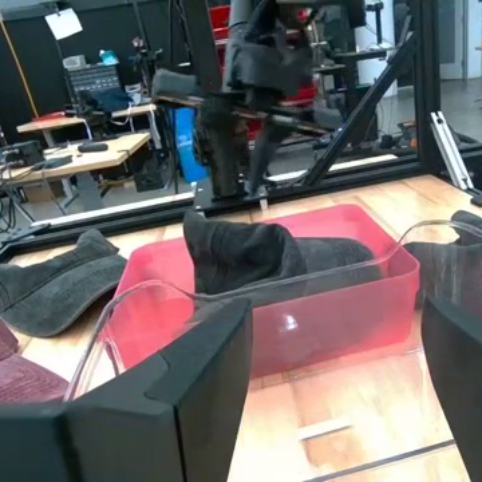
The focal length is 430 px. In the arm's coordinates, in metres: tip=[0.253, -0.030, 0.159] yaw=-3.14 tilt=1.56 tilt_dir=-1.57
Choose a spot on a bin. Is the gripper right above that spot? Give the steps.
Bin: pixel (338, 297)
Spot straight below the gripper: below the picture
Gap right in the picture: about 0.004 m
Gap up in the picture: about 0.220 m
Picture right, in the arm's axes = (cos(yaw), sin(yaw)) = (cos(-3.14), sin(-3.14)) = (-1.000, -0.002)
Picture up, in the arm's axes = (-sin(yaw), cos(yaw)) = (0.002, -1.000)
Move = gap right * picture right + gap up * picture up = 0.004 * (-1.000, -0.002) + 0.220 * (0.002, -1.000) = (-0.004, -0.220) m
Target = tip + move = (0.253, -0.030) + (-0.004, -0.220) = (0.249, -0.250) m
Length of the move = sqrt((-0.004)^2 + (-0.220)^2) = 0.220 m
Lined up (within 0.02 m)? 0.220 >= 0.02, so no
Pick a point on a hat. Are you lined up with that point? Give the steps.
Hat: pixel (259, 252)
Spot straight below the gripper: below the picture
Gap right in the picture: about -0.059 m
Gap up in the picture: about 0.257 m
Picture right, in the arm's axes = (cos(yaw), sin(yaw)) = (cos(-3.14), sin(-3.14)) = (-1.000, -0.002)
Picture up, in the arm's axes = (-sin(yaw), cos(yaw)) = (0.002, -1.000)
Move = gap right * picture right + gap up * picture up = -0.059 * (-1.000, -0.002) + 0.257 * (0.002, -1.000) = (0.060, -0.257) m
Target = tip + move = (0.253, -0.030) + (0.060, -0.257) = (0.313, -0.287) m
Length of the move = sqrt(0.060^2 + (-0.257)^2) = 0.264 m
Lined up (within 0.02 m)? 0.264 >= 0.02, so no
